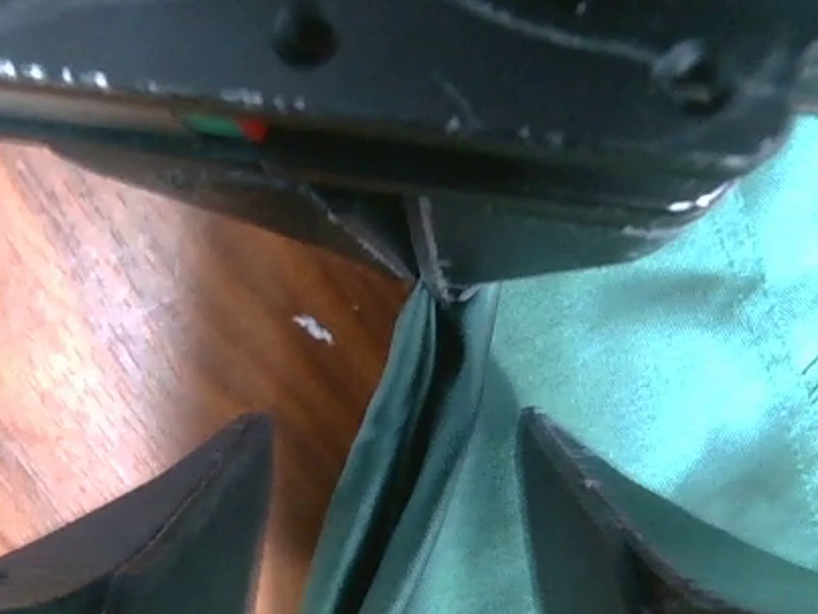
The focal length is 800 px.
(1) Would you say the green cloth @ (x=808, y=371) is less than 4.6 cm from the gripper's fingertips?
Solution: No.
